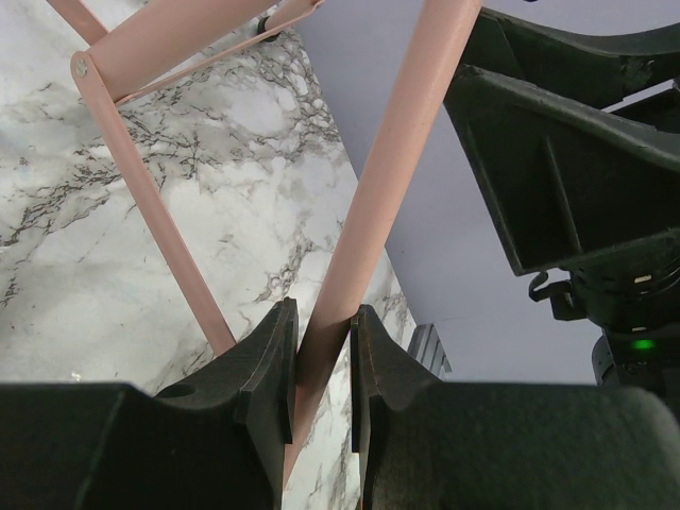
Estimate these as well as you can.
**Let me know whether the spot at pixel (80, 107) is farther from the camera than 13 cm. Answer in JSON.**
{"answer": true}

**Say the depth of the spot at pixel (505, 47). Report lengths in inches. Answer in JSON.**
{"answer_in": 6.3}

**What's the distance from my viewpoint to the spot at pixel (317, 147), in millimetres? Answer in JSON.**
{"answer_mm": 433}

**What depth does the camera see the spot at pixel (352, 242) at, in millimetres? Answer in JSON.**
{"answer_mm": 119}

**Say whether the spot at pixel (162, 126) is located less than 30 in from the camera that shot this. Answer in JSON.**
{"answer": true}

